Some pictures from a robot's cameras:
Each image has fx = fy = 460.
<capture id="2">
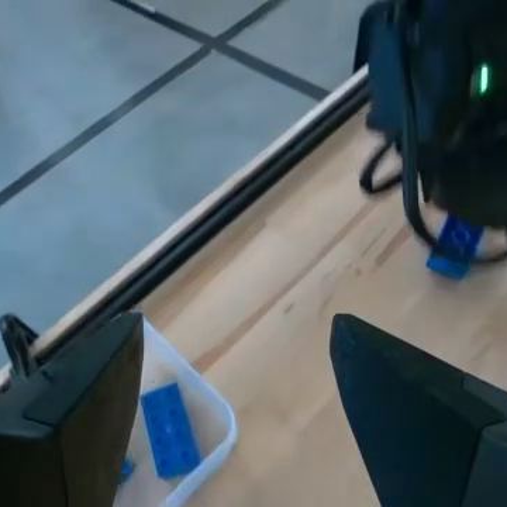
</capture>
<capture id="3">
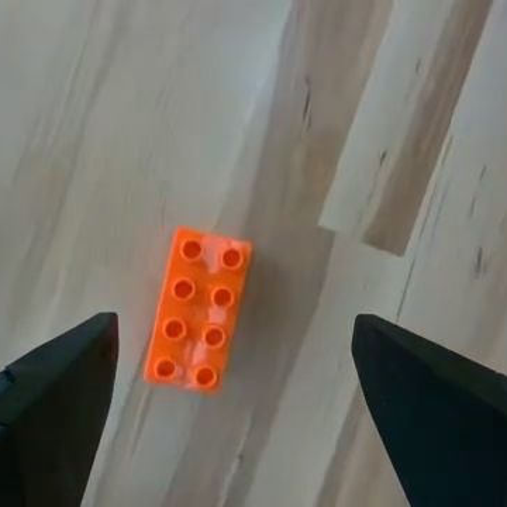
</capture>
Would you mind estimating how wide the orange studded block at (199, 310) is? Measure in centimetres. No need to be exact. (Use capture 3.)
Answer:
3 cm.
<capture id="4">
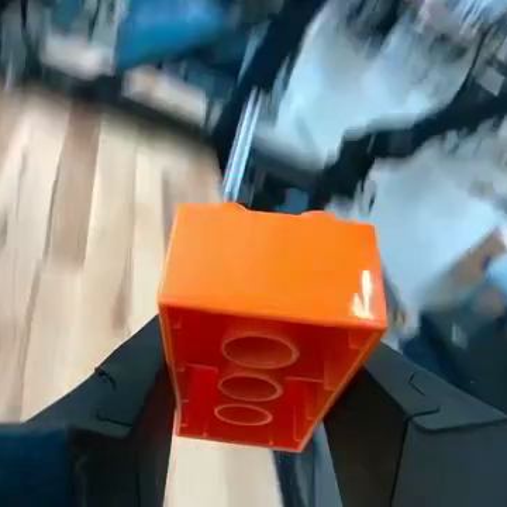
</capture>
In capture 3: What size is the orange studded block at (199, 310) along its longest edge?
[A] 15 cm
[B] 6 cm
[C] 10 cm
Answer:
[B]
